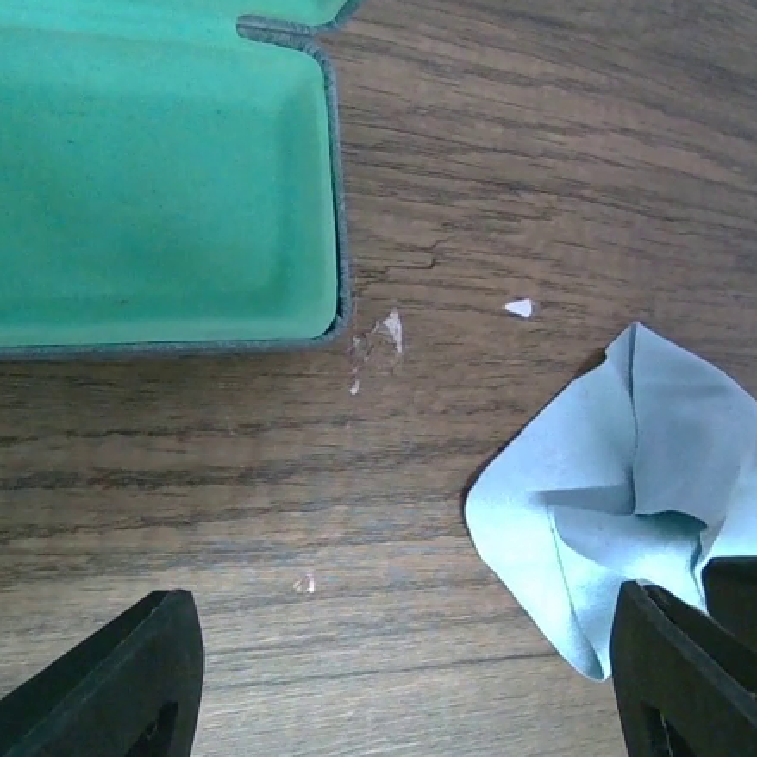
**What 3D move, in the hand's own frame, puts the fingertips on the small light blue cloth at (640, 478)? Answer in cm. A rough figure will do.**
7cm right, 3cm down, 9cm forward

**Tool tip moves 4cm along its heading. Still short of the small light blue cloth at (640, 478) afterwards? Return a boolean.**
true

